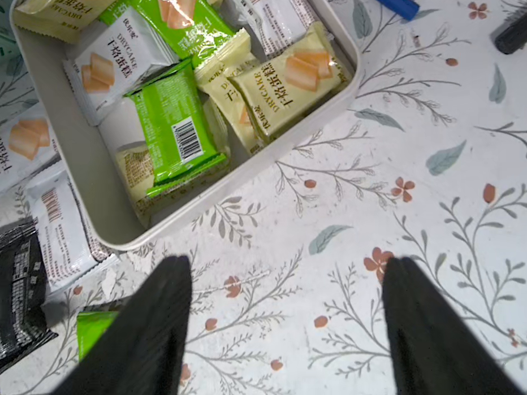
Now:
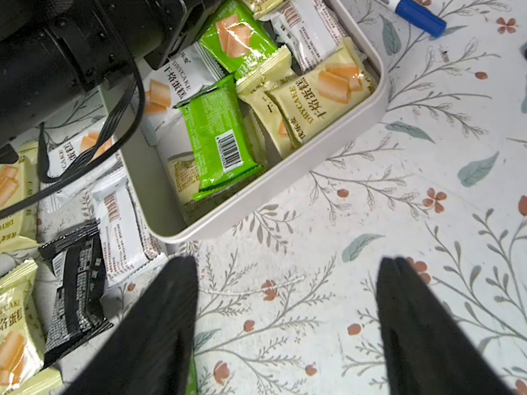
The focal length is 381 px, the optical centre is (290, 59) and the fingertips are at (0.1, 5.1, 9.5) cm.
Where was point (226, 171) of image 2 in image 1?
[184, 162]
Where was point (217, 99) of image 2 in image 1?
[173, 85]
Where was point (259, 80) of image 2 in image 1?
[218, 67]
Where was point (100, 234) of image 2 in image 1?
[39, 235]
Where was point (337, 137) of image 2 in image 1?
[305, 126]
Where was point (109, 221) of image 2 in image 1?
[49, 220]
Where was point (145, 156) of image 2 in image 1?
[88, 145]
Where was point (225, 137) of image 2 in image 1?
[183, 125]
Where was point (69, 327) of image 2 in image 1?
[4, 342]
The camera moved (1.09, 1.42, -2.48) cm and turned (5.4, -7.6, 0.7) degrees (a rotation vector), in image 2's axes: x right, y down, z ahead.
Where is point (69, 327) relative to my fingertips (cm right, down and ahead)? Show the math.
In image 1: (4, 342)
Lens distortion: small
With the camera's turn undone = (4, 342) rotated by (-5.4, 7.6, -0.7) degrees = (62, 377)
Disparity in y = 377 - 327 = 50 px
Pixels from centre = 377 - 59 = 318 px
Depth = (focal length * move down - pixels from centre * move ahead) / disparity = (381 * 1.42 - 318 * (-2.48)) / 50 = (541.02 - (-788.64)) / 50 = 1329.66 / 50 = 26.6 cm
Right of the camera ≈ -15.5 cm
Down from the camera ≈ 17.5 cm
From the fingertips = (right, down, depth) - fingertips = (-15.5, 17.5, 26.6) - (0.1, 5.1, 9.5) = (-15.6, 12.4, 17.1) cm
Between the fingers? no
